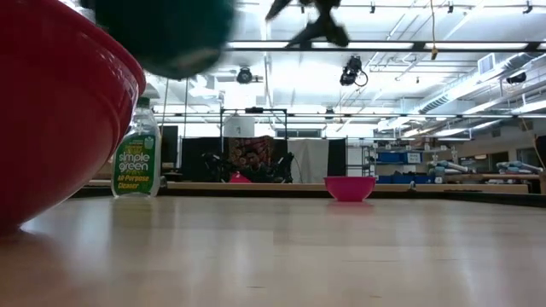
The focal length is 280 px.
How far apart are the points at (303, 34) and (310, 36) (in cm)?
1.9
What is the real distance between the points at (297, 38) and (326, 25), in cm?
5.1
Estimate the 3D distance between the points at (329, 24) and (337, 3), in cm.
4.0
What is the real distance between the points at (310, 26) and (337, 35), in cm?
5.0
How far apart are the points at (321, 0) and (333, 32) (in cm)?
6.3
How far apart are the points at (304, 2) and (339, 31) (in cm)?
9.8
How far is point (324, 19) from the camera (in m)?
0.46
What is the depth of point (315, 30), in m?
0.45
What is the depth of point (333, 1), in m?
0.42
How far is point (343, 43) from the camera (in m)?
0.46
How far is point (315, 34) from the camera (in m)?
0.44
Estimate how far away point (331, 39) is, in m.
0.45
